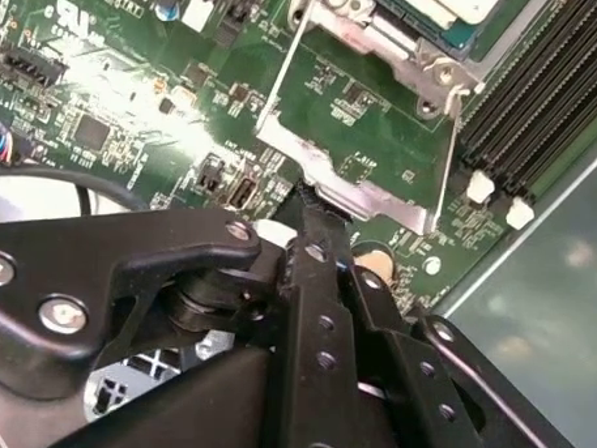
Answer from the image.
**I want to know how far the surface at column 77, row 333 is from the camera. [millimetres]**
66 mm.

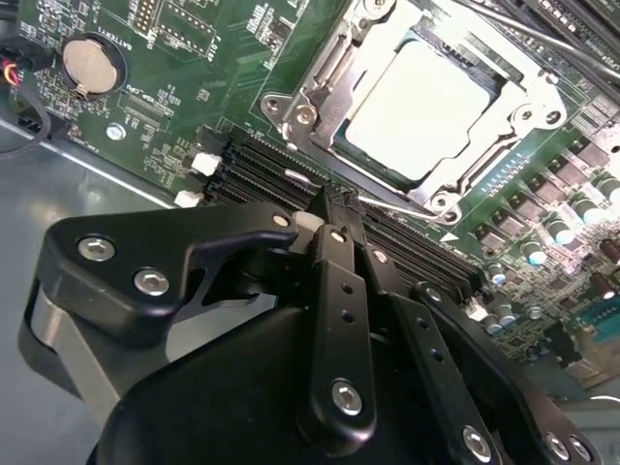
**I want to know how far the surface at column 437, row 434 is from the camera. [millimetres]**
66 mm.

